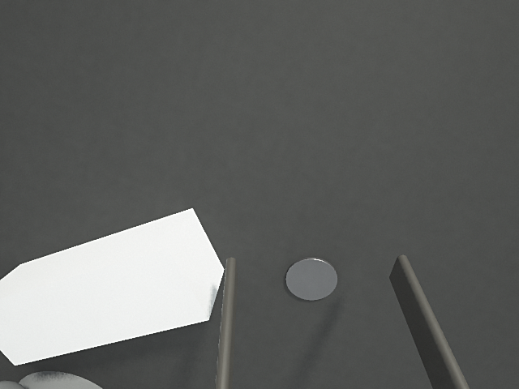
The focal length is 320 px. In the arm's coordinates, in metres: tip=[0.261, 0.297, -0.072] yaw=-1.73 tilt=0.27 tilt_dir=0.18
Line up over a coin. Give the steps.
Coin: at (311, 278)
Going straight down, the gripper lands at: (310, 233)
Error right in the picture ≈ 0.002 m
Error up in the picture ≈ -0.024 m
Picture right, in the arm's axes = (cos(yaw), sin(yaw)) = (cos(-1.73), sin(-1.73)) = (-0.159, -0.987)
Picture up, in the arm's axes = (-sin(yaw), cos(yaw)) = (0.987, -0.159)
Move = error right * picture right + error up * picture up = 0.002 * (-0.159, -0.987) + (-0.024) * (0.987, -0.159) = (-0.024, 0.002) m
Target = tip + move = (0.261, 0.297) + (-0.024, 0.002) = (0.237, 0.299) m
Distance to move = sqrt((-0.024)^2 + 0.002^2) = 0.024 m
Already lined up (within 0.02 m)? 0.024 >= 0.02, so no
